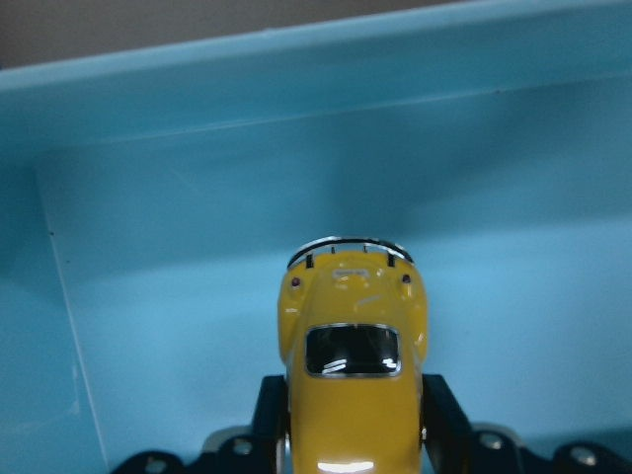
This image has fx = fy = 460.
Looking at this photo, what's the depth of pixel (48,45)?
Around 192 mm.
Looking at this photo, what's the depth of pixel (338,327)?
Around 129 mm.
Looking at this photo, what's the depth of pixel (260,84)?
Around 126 mm.
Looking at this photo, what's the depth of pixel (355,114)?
Around 188 mm.
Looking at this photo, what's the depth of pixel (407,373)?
Around 125 mm.
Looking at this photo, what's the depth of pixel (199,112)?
Around 159 mm.
